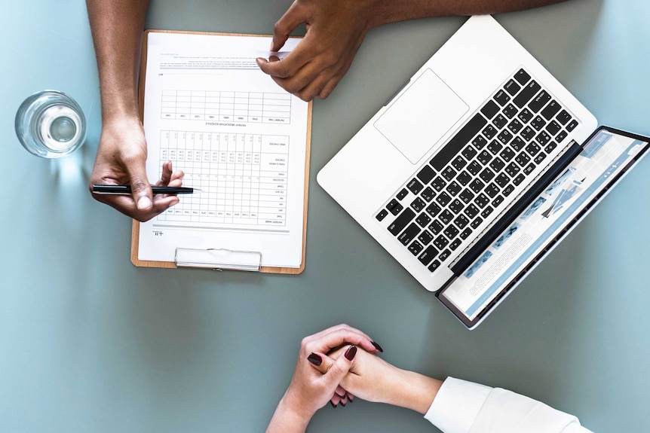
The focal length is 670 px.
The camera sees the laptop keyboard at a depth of 84.6 cm.
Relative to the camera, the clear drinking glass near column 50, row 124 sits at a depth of 87.5 cm.
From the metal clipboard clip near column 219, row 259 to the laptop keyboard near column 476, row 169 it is 35.1 cm.
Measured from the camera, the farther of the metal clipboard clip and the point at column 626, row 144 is the metal clipboard clip.
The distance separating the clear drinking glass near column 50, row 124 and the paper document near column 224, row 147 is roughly 22.9 cm.
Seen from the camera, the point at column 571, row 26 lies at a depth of 85.8 cm.
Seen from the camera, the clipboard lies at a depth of 87.5 cm.
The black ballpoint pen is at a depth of 80.1 cm.
